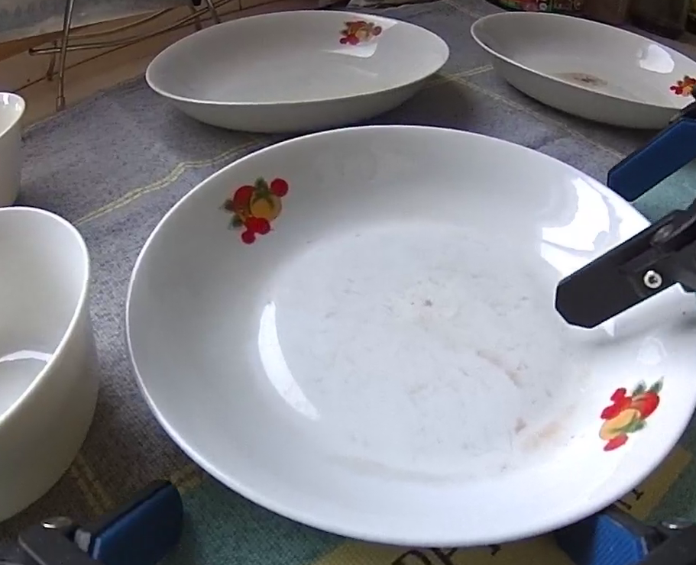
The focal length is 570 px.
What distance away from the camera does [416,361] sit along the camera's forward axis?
6.98 inches

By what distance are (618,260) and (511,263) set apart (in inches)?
2.49

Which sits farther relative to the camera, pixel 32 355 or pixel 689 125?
pixel 689 125

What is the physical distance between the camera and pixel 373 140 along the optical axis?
0.236 m

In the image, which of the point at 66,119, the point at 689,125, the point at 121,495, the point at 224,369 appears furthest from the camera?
the point at 66,119

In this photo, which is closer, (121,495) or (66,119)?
(121,495)

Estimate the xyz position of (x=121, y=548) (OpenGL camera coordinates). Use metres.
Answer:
(-0.048, -0.054, -0.103)

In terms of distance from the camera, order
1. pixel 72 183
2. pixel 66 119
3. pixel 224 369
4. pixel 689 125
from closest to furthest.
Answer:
pixel 224 369 < pixel 689 125 < pixel 72 183 < pixel 66 119

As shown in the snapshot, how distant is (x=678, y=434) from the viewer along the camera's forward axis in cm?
11.9

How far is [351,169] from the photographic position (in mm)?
234

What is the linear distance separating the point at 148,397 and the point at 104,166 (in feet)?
0.661

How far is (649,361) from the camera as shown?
0.153 m

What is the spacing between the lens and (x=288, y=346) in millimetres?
183

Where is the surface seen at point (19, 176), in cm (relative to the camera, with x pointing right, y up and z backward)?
(-17.0, 5.9, -25.8)

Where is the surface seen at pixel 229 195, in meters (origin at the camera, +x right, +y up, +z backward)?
(-0.045, 0.034, -0.212)

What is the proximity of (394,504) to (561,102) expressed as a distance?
0.265m

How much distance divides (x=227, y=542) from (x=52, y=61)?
443 mm

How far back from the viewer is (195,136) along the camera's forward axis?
12.17 inches

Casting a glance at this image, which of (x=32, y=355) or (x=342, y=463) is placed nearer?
(x=342, y=463)

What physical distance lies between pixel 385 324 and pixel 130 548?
110 mm

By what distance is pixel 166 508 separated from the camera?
0.420 feet

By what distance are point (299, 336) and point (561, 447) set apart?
0.294ft

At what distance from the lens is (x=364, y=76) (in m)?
0.356
